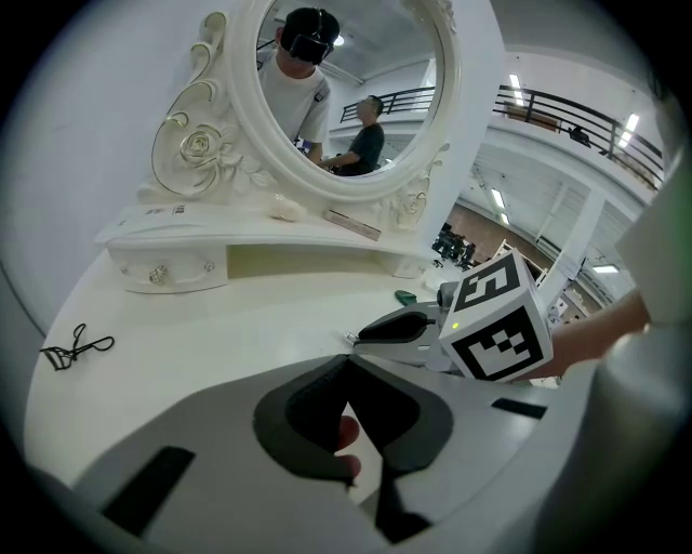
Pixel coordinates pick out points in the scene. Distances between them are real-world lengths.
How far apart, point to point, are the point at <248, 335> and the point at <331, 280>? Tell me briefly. It's about 19.1 cm.
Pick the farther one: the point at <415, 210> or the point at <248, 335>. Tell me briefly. The farther one is the point at <415, 210>.
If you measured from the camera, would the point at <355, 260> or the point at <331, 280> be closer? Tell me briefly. The point at <331, 280> is closer to the camera.
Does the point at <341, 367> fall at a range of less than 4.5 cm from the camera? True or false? False.
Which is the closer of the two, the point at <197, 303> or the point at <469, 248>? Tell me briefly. The closer one is the point at <197, 303>.
